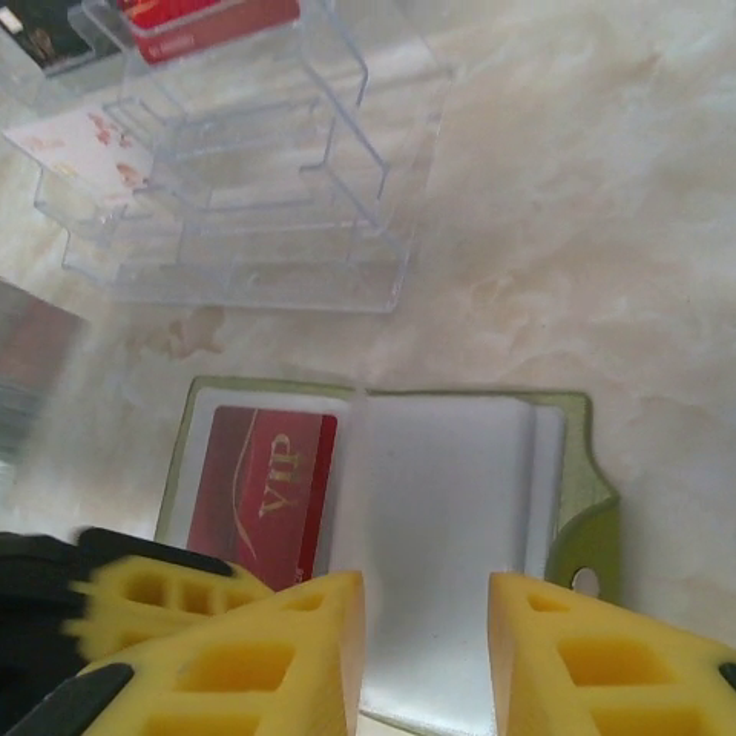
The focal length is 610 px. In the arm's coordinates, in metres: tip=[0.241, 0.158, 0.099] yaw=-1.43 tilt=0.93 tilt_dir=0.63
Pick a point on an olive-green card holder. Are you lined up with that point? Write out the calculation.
Olive-green card holder: at (584, 506)
Where the gripper would land if lowered vertically: (598, 593)
Error right in the image ~ -0.001 m
Error up in the image ~ 0.023 m
Image right, in the arm's axes = (cos(yaw), sin(yaw)) = (cos(-1.43), sin(-1.43)) = (0.140, -0.990)
Image up, in the arm's axes = (-sin(yaw), cos(yaw)) = (0.990, 0.140)
Move = error right * image right + error up * image up = -0.001 * (0.140, -0.990) + 0.023 * (0.990, 0.140) = (0.023, 0.004) m
New position = tip + move = (0.241, 0.158) + (0.023, 0.004) = (0.264, 0.162) m
Distance to move = sqrt(0.023**2 + 0.004**2) = 0.023 m
Lined up (within 0.02 m)? 0.023 >= 0.02, so no
